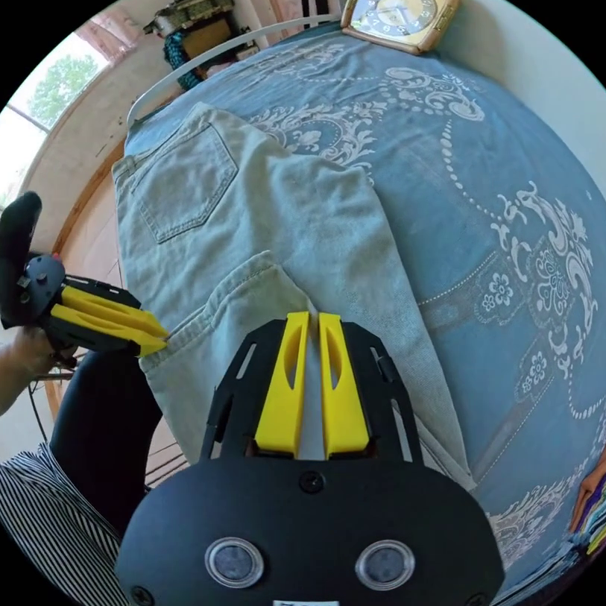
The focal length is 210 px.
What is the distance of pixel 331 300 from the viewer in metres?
0.305

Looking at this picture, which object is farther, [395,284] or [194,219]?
[194,219]

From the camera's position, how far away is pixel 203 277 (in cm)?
36.4

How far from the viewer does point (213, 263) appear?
0.365m

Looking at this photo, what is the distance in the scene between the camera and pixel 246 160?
1.213ft

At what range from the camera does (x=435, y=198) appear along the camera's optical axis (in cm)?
32.5

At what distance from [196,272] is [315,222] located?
0.775 feet

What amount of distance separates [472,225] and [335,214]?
26.5 cm

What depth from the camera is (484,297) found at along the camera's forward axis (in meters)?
0.277

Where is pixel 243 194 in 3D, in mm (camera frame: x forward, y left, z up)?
(359, 113, 204)

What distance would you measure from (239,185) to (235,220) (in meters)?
0.075

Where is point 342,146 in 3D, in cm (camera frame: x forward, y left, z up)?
(38.8, -8.1, 34.7)

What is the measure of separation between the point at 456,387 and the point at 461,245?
246 millimetres

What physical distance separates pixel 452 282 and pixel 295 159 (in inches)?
13.98

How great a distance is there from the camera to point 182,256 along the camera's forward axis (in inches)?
15.18

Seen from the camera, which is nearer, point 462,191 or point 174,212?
point 462,191

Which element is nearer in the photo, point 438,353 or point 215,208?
point 438,353

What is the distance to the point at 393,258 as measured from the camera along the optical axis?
298 millimetres

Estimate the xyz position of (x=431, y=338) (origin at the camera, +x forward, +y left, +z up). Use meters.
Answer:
(0.289, -0.204, -0.053)

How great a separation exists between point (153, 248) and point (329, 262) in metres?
0.395

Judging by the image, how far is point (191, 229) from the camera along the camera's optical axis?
1.300ft
